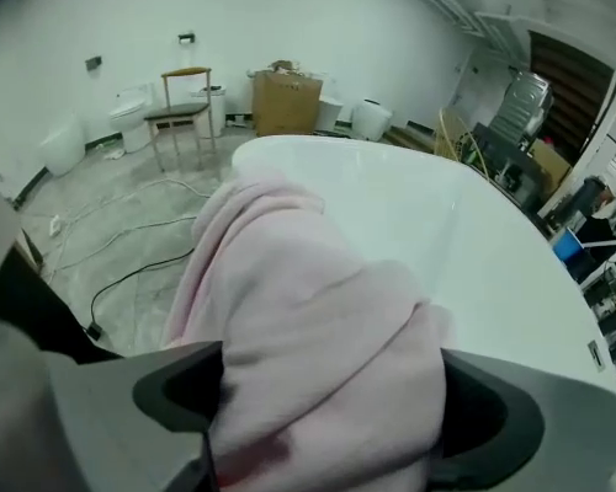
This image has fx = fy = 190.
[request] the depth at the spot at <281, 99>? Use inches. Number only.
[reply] 60.1
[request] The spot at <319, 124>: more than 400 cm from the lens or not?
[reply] No
